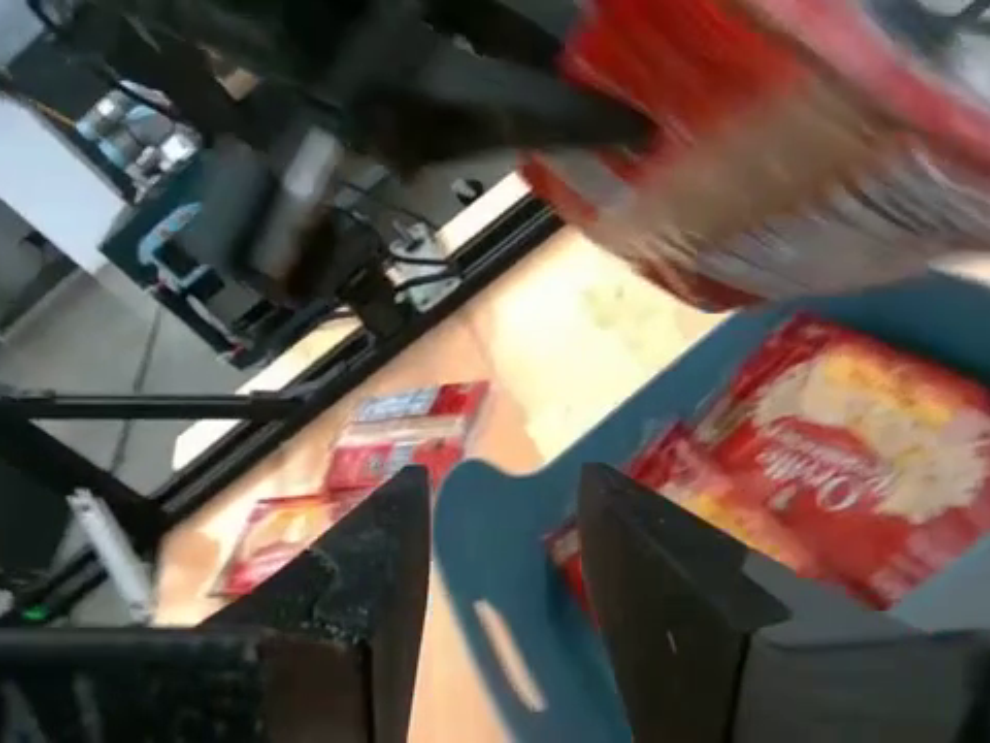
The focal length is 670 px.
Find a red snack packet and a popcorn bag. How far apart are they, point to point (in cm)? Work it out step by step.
Red snack packet: pixel (871, 444), depth ≈ 29.2 cm
Popcorn bag: pixel (830, 168), depth ≈ 14.4 cm
Offset in the image plane ≈ 13.0 cm
Depth offset = 29.2 − 14.4 = 14.8 cm
Straight-line distance = √(offset in the image plane² + depth offset²) = √(13.0² + 14.8²) = 19.7 cm
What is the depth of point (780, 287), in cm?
18.8
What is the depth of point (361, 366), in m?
0.704
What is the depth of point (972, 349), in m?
0.308
